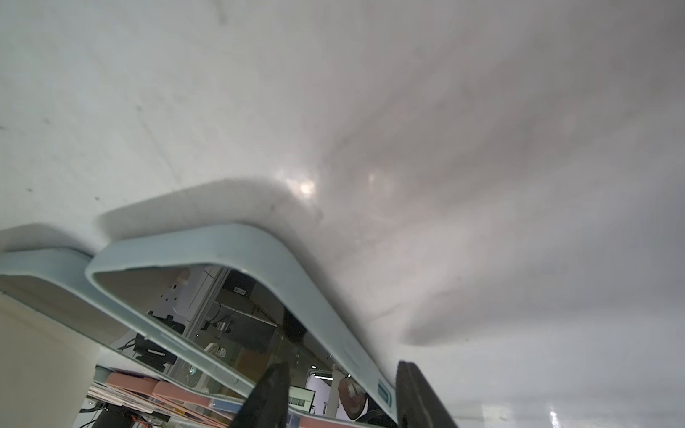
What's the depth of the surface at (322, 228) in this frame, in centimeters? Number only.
6.5
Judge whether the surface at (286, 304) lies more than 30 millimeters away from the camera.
Yes.
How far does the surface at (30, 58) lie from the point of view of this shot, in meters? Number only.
0.048
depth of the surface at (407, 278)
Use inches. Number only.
2.8
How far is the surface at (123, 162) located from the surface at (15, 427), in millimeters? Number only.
160
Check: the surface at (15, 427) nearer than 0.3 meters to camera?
Yes.
